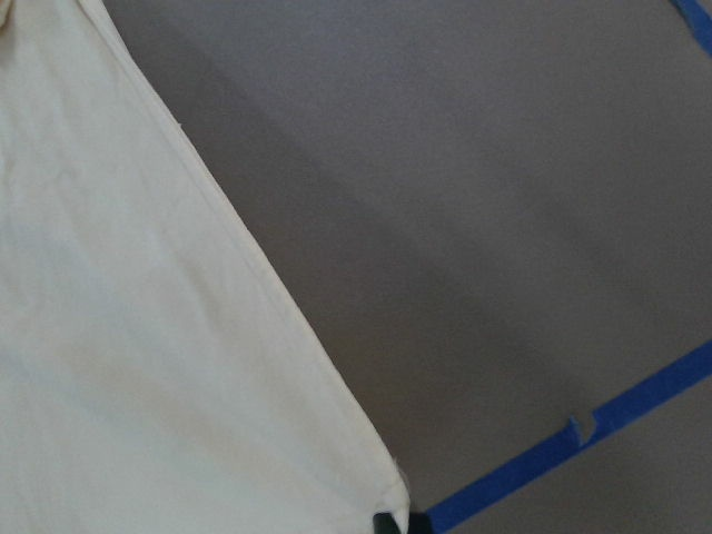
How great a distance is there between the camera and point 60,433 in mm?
234

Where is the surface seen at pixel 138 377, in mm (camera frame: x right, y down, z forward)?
(-96, 49, 225)

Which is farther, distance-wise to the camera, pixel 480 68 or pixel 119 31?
pixel 119 31

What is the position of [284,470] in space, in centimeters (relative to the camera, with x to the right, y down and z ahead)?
(-2.8, 7.8, 19.7)

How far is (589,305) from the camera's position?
198mm

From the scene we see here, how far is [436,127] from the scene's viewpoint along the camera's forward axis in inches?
8.63

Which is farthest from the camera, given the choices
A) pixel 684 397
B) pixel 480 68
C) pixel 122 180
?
pixel 122 180

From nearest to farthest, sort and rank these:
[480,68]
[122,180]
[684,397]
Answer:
1. [684,397]
2. [480,68]
3. [122,180]

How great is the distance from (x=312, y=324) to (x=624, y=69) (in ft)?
0.54

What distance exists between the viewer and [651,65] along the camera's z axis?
0.20m

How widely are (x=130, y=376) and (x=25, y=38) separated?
0.618 ft

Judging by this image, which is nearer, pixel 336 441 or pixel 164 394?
pixel 336 441

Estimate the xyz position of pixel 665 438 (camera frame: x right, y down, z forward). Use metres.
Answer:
(0.112, 0.063, 0.186)

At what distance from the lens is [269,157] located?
0.765ft

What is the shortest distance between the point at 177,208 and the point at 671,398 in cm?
21.6

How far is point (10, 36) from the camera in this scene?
27.0 centimetres

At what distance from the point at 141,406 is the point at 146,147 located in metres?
0.12

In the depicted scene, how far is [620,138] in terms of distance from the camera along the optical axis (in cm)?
20.3

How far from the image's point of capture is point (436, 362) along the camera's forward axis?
206 millimetres

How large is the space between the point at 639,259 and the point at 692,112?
0.06 m

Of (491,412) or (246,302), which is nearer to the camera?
(491,412)

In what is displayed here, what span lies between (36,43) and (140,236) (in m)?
0.13

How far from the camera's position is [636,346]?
19.2 centimetres
